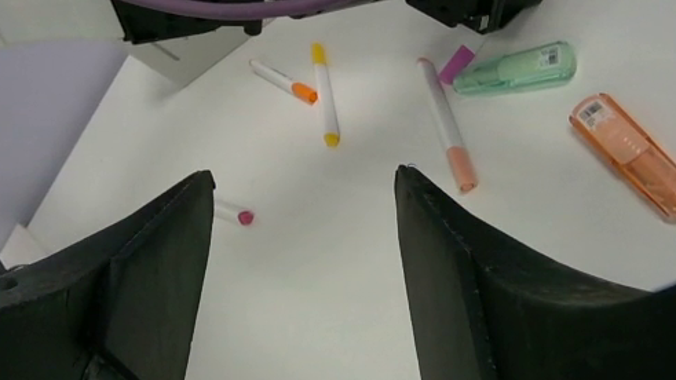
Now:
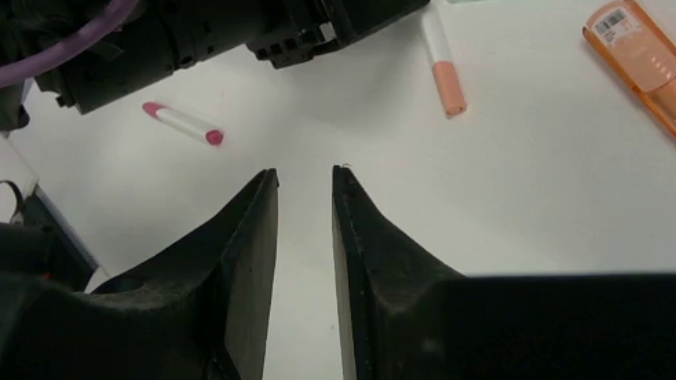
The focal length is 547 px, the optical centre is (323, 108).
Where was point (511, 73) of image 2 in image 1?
[513, 154]
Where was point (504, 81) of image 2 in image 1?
[508, 161]
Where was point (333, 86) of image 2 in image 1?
[358, 169]
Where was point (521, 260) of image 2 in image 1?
hidden
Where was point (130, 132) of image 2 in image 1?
hidden
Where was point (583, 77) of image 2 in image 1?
[572, 156]
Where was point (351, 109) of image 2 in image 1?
[375, 188]
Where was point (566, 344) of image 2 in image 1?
on the gripper
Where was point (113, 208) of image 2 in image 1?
hidden
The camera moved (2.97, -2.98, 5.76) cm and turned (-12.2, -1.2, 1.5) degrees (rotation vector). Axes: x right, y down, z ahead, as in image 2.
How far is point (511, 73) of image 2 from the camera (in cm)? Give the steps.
Same point in image 1: (513, 154)
Lens distortion: small
Corrected for the turn = (513, 154) rotated by (12.2, 1.2, -1.5) degrees = (527, 32)
Parallax in y = 32 - 73 = -41 px
Pixels from centre = 32 - 108 = -76 px
Depth = (focal length * move down - pixels from centre * move ahead) / parallax = (547 * (-2.98) - (-76) * 5.76) / (-41) = (-1630.06 - (-437.76)) / (-41) = -1192.3 / (-41) = 29.1 cm
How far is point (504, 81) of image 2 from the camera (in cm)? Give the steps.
Same point in image 1: (508, 161)
Lens distortion: small
Corrected for the turn = (508, 161) rotated by (12.2, 1.2, -1.5) degrees = (521, 39)
Parallax in y = 39 - 81 = -42 px
Pixels from centre = 39 - 108 = -69 px
Depth = (focal length * move down - pixels from centre * move ahead) / parallax = (547 * (-2.98) - (-69) * 5.76) / (-42) = (-1630.06 - (-397.44)) / (-42) = -1232.62 / (-42) = 29.3 cm
